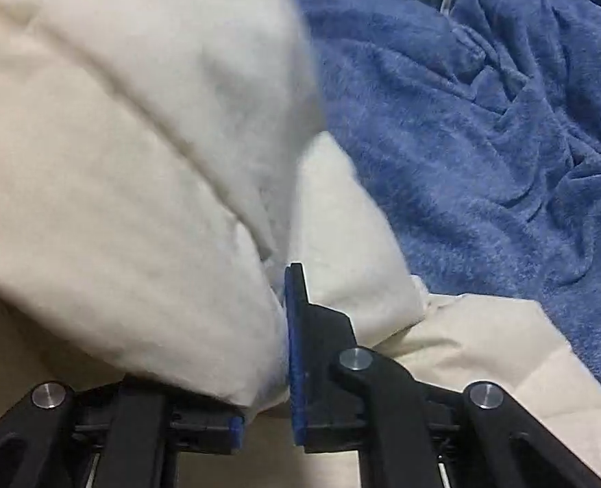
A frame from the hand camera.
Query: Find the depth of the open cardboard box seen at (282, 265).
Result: Open cardboard box not visible
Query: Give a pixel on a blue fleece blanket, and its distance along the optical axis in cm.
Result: (543, 151), 42.6 cm
